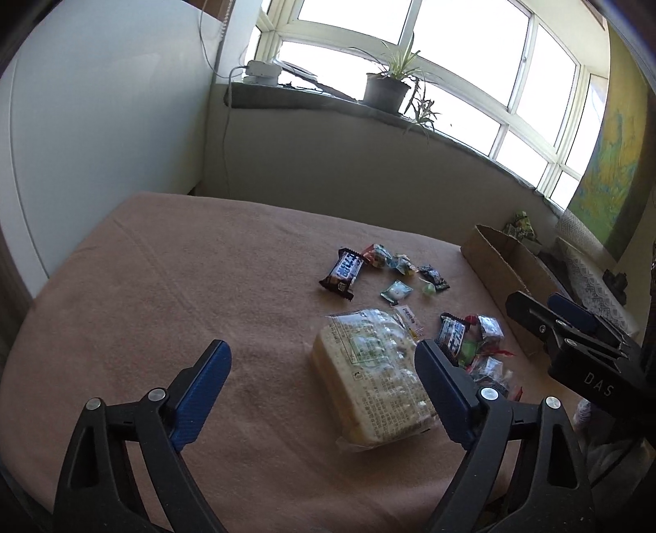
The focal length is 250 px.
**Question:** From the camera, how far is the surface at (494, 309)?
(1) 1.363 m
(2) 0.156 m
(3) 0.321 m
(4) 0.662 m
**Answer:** 3

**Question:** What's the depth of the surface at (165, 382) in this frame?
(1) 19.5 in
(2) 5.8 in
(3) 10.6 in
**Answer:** 2

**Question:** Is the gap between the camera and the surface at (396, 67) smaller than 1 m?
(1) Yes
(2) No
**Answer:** 1

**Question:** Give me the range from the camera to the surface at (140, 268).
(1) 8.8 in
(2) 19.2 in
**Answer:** 1

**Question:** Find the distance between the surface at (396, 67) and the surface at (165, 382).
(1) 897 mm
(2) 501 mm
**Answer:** 1

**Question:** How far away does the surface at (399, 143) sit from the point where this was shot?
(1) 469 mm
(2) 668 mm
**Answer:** 2

